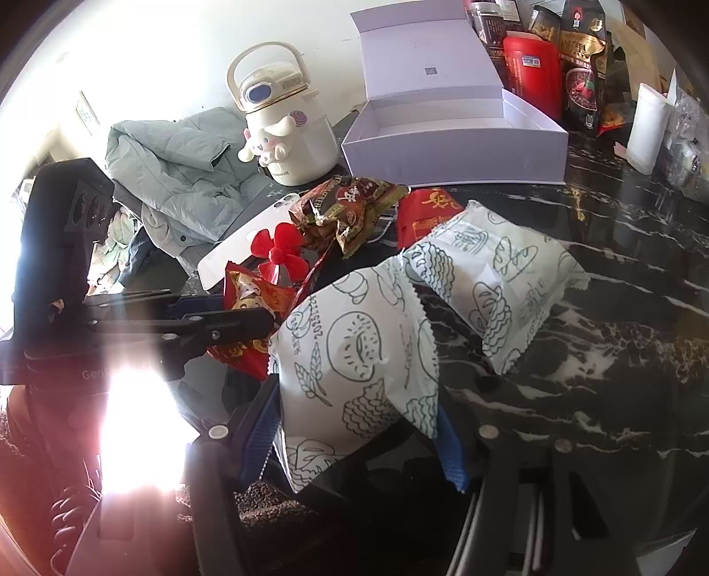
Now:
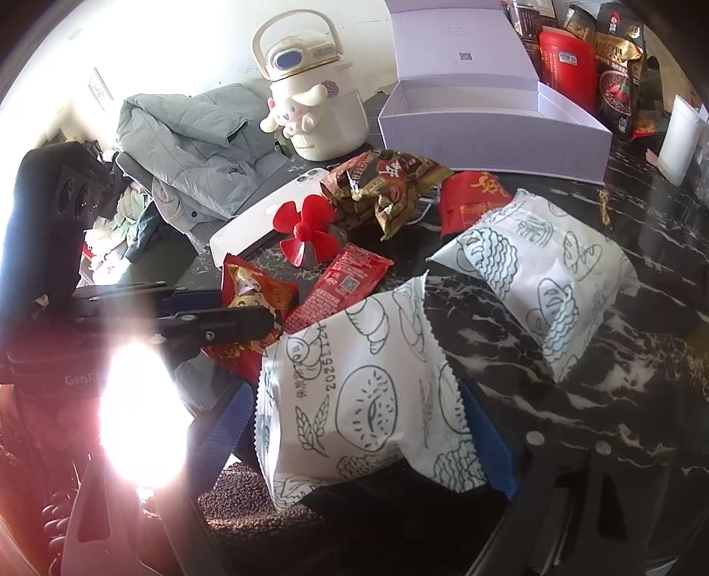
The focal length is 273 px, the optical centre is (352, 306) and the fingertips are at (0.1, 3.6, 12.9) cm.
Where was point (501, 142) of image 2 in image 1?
[458, 155]
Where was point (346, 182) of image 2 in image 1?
[309, 210]
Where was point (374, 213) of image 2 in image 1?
[335, 236]
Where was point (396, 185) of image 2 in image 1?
[353, 209]
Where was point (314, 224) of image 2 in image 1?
[286, 249]
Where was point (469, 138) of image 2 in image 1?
[427, 156]
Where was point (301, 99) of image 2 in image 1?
[273, 130]
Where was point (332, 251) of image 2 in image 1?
[303, 271]
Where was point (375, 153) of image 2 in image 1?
[336, 180]
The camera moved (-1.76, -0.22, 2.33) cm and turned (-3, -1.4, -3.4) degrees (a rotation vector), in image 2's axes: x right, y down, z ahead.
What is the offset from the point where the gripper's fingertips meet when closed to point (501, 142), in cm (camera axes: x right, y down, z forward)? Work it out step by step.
Match in image 1: (458, 155)
Lens distortion: too large to triangulate
Depth ≈ 17.6 cm
Right of the camera ≈ 12.8 cm
Down from the camera ≈ -14.1 cm
From the fingertips = (right, down, depth) − fingertips = (12.8, -14.1, 17.6) − (0.1, 3.6, 12.9) = (12.7, -17.7, 4.7) cm
Between the fingers? no
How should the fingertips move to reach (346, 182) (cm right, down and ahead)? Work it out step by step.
Match in image 1: (309, 210)
Lens distortion: small
Corrected for the turn = (309, 210) rotated by (3, 1.4, 3.4) degrees = (321, 192)
Shift in x = 321 − 346 = -25 px
Pixels from centre = 321 − 352 = -31 px
Depth = (focal length × move right − pixels from centre × move ahead) / shift = (273 × (-1.76) − (-31) × 2.33) / (-25) = (-480.48 − (-72.23)) / (-25) = -408.25 / (-25) = 16.3 cm
Right of the camera ≈ -0.4 cm
Down from the camera ≈ -8.0 cm
From the fingertips = (right, down, depth) − fingertips = (-0.4, -8.0, 16.3) − (0.1, 3.6, 12.9) = (-0.5, -11.6, 3.4) cm
Between the fingers? no
